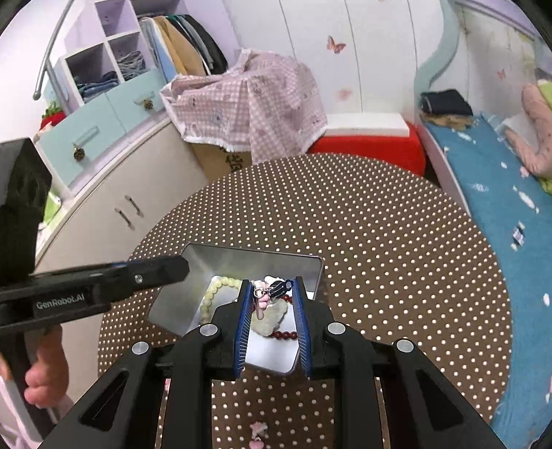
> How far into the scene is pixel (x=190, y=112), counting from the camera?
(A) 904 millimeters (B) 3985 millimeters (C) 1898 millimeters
A
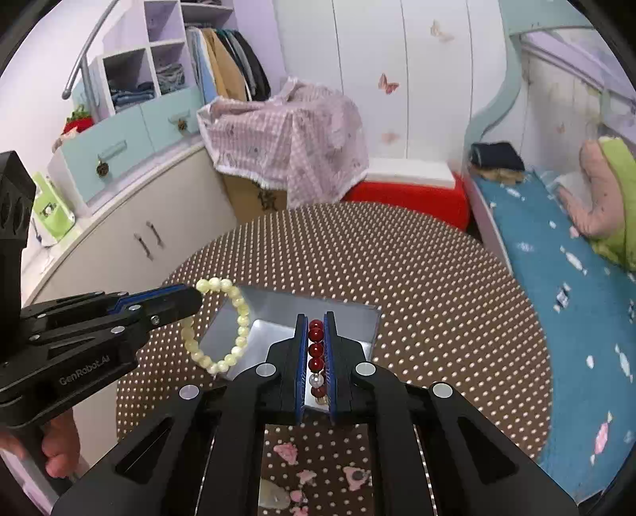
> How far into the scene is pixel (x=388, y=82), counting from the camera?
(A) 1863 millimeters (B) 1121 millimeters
B
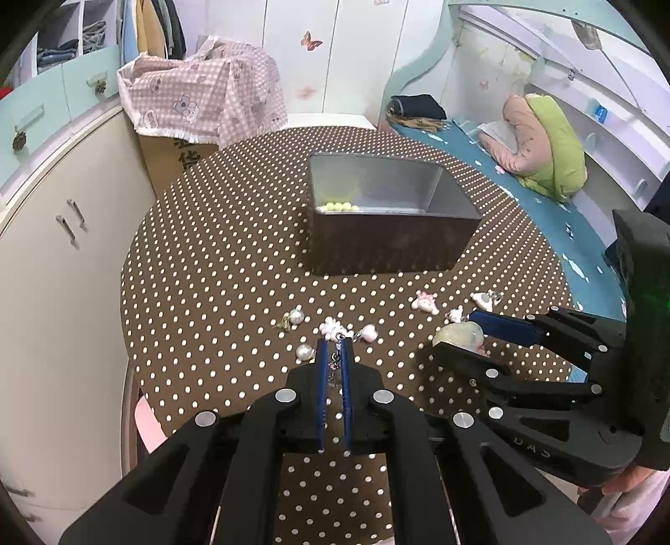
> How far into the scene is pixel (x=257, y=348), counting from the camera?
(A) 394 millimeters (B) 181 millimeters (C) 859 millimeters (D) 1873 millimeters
B
